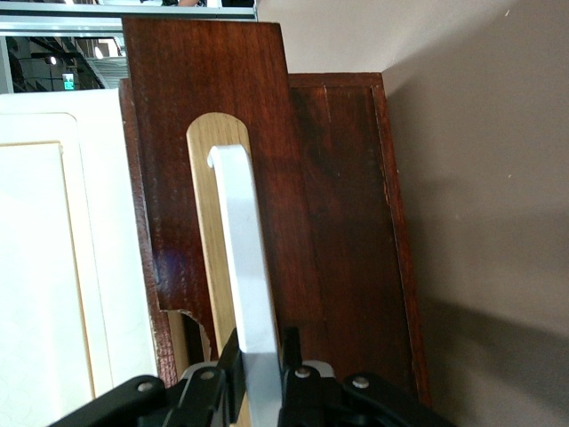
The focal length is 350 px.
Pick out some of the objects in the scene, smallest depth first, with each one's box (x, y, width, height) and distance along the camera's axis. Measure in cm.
1. dark brown wooden board: [124, 19, 204, 340]; 16.2 cm
2. white cabinet door: [0, 91, 156, 336]; 22.8 cm
3. dark brown wooden board: [119, 80, 60, 306]; 23.8 cm
4. dark brown wooden cabinet: [122, 19, 307, 385]; 26.3 cm
5. dark brown wooden board: [290, 73, 139, 330]; 26.7 cm

